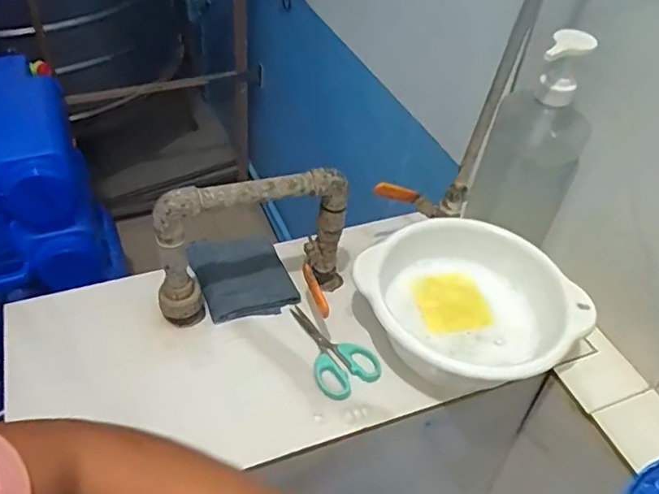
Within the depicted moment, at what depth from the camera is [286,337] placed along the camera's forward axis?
61.3cm

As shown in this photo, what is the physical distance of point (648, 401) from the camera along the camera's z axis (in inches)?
23.42

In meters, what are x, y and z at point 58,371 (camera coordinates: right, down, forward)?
(-0.337, 0.155, 0.684)

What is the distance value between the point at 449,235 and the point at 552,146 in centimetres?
14.3

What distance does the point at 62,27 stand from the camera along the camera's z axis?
4.961 ft

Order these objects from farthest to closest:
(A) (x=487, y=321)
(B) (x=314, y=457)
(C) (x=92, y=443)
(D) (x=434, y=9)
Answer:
(D) (x=434, y=9)
(A) (x=487, y=321)
(B) (x=314, y=457)
(C) (x=92, y=443)

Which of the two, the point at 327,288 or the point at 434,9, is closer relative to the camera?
the point at 327,288

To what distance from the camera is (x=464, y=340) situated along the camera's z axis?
59.8 centimetres

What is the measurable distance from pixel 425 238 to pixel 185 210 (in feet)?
0.942

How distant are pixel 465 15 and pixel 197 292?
125.3 centimetres

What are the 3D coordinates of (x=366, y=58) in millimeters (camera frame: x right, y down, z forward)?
(106, -536, 1611)

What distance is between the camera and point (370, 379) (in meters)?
0.584

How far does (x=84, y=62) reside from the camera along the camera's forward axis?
5.235 feet

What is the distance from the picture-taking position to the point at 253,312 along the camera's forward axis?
2.057 ft

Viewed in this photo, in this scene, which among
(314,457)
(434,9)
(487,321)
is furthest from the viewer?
(434,9)

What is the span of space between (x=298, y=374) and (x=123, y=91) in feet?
4.559

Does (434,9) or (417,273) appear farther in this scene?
(434,9)

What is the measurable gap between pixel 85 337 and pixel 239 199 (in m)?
0.297

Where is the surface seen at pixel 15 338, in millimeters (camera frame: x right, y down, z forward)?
(-371, 108, 650)

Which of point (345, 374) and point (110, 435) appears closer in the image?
point (110, 435)

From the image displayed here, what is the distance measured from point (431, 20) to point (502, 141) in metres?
1.072

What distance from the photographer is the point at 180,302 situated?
1.940 ft

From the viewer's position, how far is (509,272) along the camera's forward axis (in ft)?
2.087
